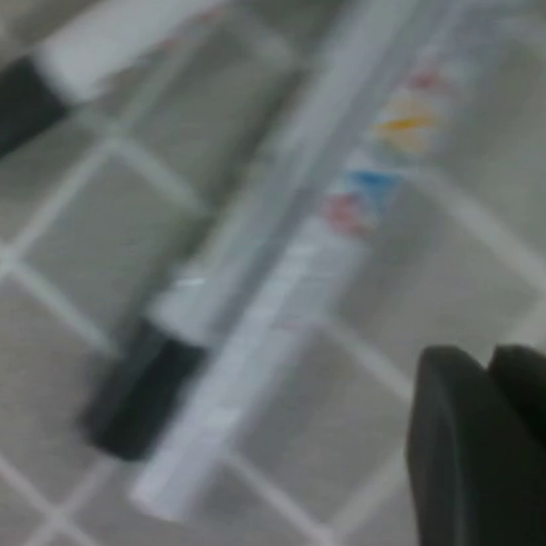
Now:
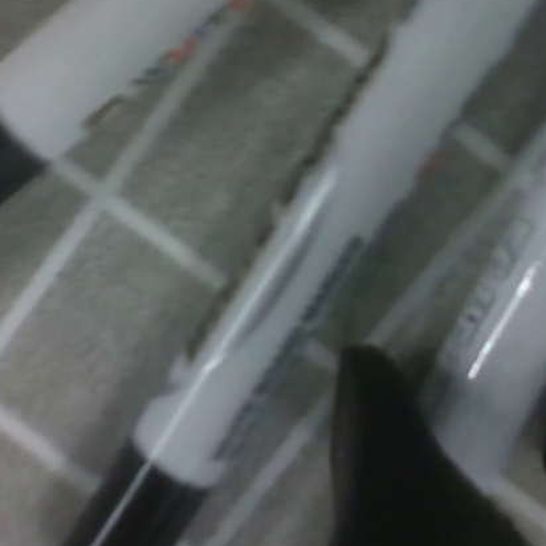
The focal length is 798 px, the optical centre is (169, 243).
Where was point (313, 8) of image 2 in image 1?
[264, 19]
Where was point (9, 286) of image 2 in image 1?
[45, 190]
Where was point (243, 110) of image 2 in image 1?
[212, 83]
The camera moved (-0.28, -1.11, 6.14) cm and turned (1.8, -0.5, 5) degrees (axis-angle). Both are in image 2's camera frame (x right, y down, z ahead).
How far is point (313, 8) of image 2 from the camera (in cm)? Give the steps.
In image 1: (264, 19)
Lens distortion: small
Corrected for the turn = (264, 19) rotated by (-1.8, 0.5, -5) degrees = (252, 38)
Disparity in x = 252 - 313 = -61 px
Pixels from centre = 252 - 169 = 83 px
Depth = (focal length * move right - pixels from centre * move ahead) / disparity = (798 * (-0.28) - 83 * 6.14) / (-61) = (-223.44 - 509.62) / (-61) = -733.06 / (-61) = 12.0 cm
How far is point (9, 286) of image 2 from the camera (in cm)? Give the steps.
In image 1: (45, 190)
Lens distortion: small
Corrected for the turn = (45, 190) rotated by (-1.8, 0.5, -5) degrees = (49, 226)
Disparity in y = 226 - 286 = -60 px
Pixels from centre = 226 - 243 = -17 px
Depth = (focal length * move down - pixels from centre * move ahead) / disparity = (798 * (-1.11) - (-17) * 6.14) / (-60) = (-885.78 - (-104.38)) / (-60) = -781.4 / (-60) = 13.0 cm
